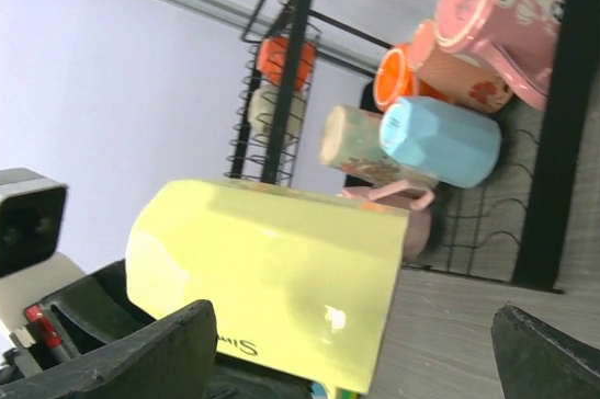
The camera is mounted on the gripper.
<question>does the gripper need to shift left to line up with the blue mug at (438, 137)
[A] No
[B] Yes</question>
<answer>[A] No</answer>
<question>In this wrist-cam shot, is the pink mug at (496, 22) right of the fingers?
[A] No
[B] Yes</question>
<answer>[B] Yes</answer>
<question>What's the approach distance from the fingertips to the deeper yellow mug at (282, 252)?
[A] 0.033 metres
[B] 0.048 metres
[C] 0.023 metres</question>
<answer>[A] 0.033 metres</answer>
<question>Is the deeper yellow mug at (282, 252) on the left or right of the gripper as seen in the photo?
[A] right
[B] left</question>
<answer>[B] left</answer>
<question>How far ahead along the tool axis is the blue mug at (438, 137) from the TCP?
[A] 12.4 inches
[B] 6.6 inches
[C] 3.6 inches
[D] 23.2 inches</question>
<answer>[A] 12.4 inches</answer>
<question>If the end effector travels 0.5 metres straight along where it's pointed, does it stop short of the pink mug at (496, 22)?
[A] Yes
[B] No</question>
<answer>[B] No</answer>
